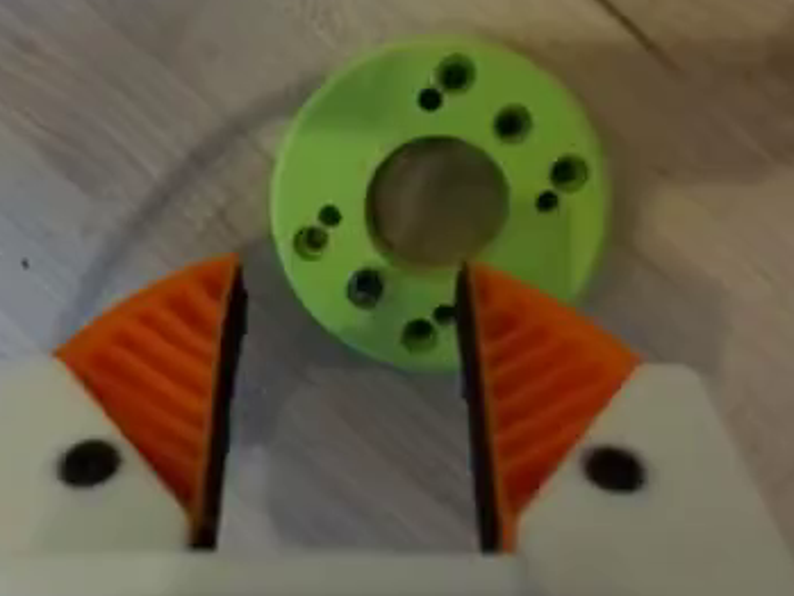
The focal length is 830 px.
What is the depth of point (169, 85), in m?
0.240
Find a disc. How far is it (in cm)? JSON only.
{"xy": [440, 162], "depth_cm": 23.1}
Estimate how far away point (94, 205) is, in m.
0.247
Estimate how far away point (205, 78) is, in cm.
23.8
